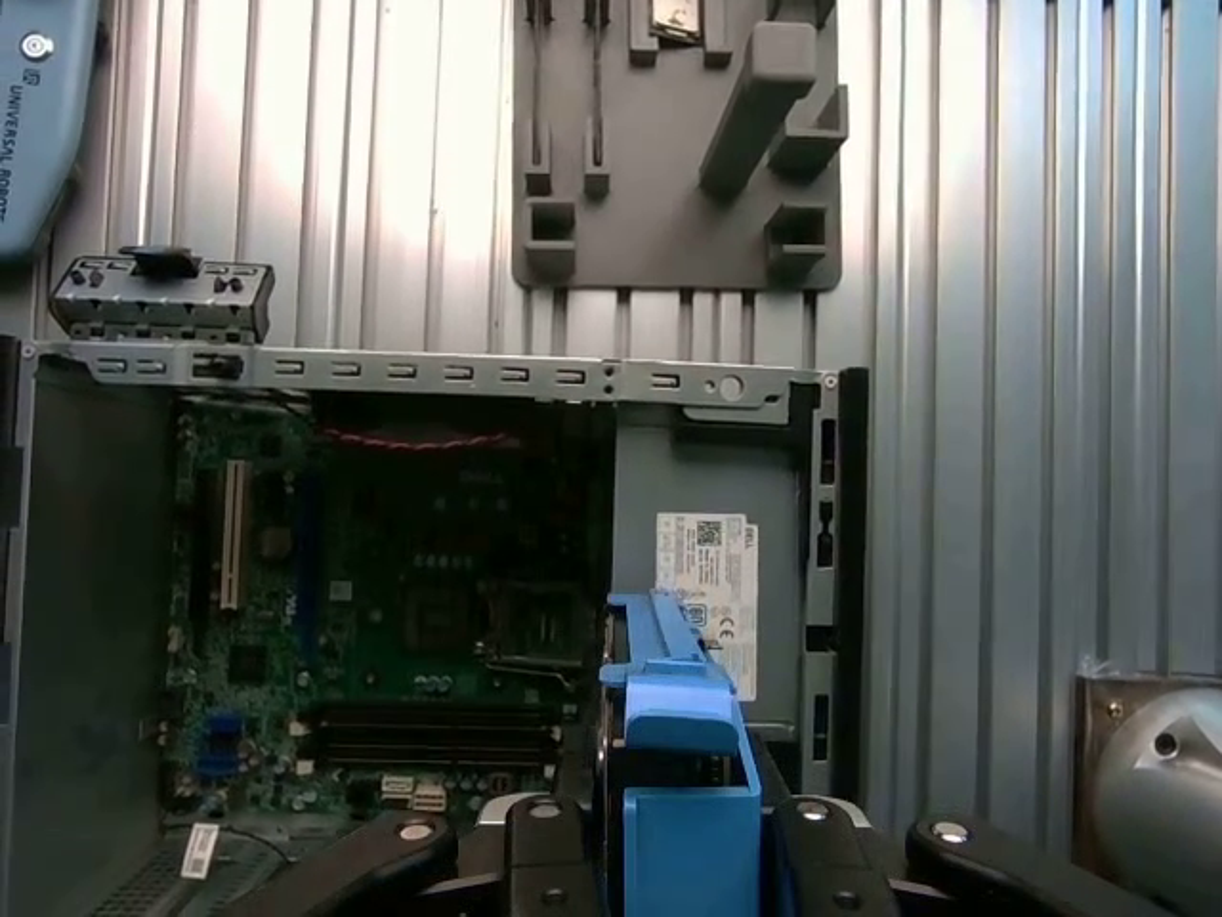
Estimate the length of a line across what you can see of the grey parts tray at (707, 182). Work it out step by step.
True size ≈ 19.4 cm
Edges: (516, 145), (841, 145)
Size in pixels = 841 - 516 = 325 px
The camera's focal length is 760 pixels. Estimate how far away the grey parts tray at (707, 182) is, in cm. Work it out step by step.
Distance = focal length * true size / size in pixels = 760 * 19.4 / 325 = 45.4 cm
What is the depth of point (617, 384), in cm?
29.9
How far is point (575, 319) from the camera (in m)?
0.47
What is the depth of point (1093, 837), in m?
0.47
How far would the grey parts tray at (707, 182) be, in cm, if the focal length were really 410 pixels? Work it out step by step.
Distance = focal length * true size / size in pixels = 410 * 19.4 / 325 = 24.5 cm
